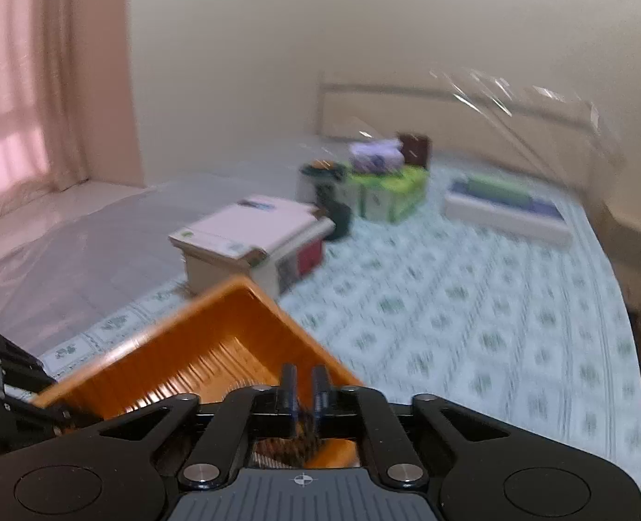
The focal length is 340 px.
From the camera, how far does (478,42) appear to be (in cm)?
148.0

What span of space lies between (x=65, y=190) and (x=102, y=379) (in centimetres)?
174.6

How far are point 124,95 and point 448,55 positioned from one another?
163.5 centimetres

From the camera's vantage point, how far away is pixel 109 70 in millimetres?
1123

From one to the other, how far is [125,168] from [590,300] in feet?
5.465

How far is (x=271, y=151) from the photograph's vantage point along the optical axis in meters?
1.700

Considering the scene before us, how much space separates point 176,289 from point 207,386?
32.6 centimetres

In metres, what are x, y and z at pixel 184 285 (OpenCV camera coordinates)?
(-0.254, 0.044, 0.616)

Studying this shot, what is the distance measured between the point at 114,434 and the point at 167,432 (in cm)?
1.4

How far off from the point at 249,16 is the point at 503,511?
1922 millimetres

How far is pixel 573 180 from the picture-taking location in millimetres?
1425

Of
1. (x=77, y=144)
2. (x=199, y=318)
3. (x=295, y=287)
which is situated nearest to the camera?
(x=199, y=318)

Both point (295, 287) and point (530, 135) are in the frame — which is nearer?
point (295, 287)

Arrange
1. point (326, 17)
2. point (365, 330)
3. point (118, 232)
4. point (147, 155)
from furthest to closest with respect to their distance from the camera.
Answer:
1. point (326, 17)
2. point (147, 155)
3. point (118, 232)
4. point (365, 330)

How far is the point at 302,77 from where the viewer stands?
187.7 centimetres

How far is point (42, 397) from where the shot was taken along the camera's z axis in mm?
197

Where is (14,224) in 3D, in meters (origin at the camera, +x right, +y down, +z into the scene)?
(-1.352, -0.195, 1.094)

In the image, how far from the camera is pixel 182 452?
0.065 metres

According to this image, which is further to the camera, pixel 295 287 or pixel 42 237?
pixel 42 237

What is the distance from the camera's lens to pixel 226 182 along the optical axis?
1.272m

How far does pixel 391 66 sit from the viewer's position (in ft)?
5.905

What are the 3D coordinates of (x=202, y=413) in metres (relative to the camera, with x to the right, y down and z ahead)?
(-0.030, 0.038, 0.078)

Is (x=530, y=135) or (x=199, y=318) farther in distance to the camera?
(x=530, y=135)
